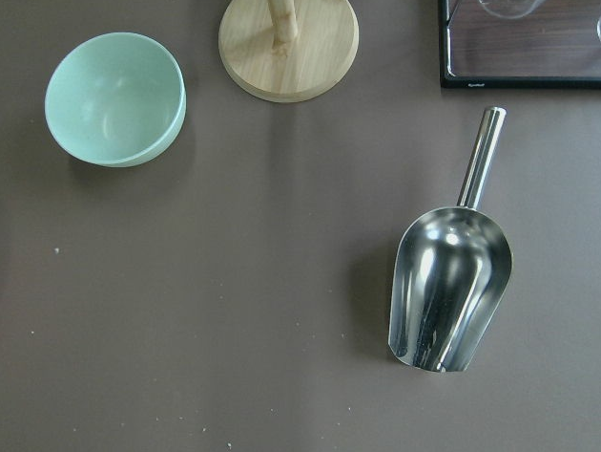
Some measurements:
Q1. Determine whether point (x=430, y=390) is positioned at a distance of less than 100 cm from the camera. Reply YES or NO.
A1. YES

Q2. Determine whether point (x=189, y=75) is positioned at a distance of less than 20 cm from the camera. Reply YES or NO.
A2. NO

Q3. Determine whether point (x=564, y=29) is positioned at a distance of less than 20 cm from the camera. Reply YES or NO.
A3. NO

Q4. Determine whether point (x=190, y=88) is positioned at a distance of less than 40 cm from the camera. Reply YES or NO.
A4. NO

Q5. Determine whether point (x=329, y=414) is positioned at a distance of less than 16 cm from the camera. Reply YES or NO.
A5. NO

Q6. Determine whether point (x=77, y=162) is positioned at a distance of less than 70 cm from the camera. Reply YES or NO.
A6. YES

